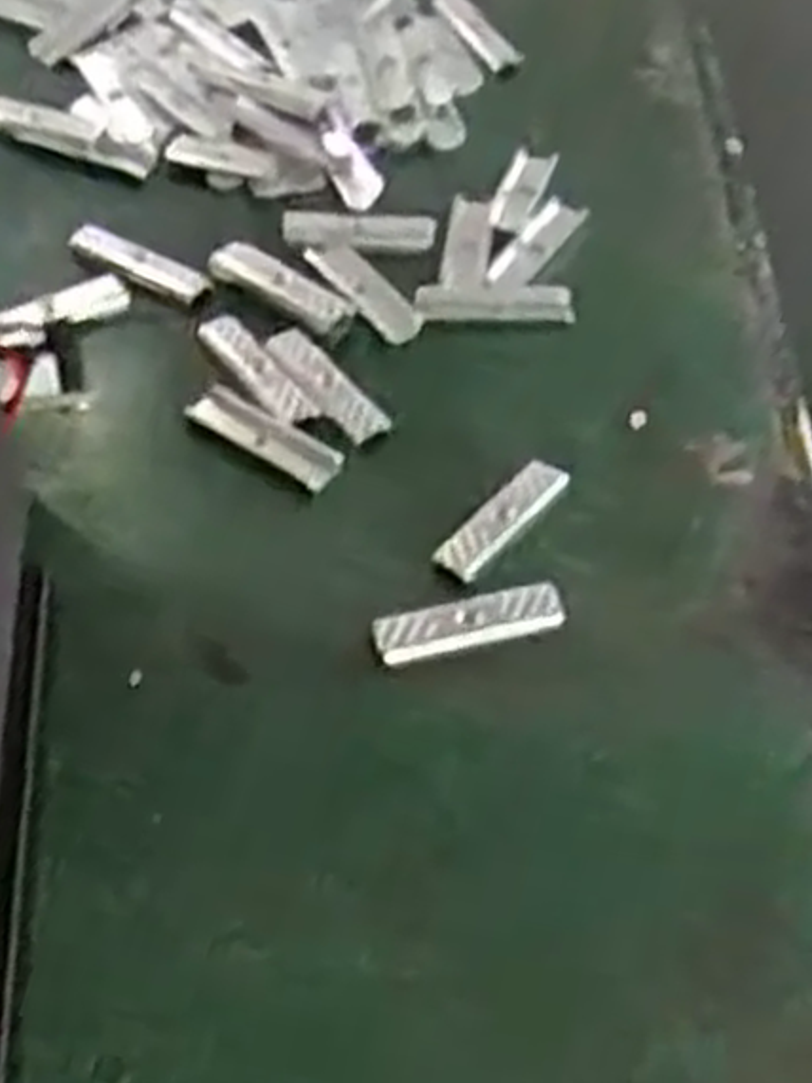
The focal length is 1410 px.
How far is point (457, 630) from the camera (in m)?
0.223
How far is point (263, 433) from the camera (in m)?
0.249
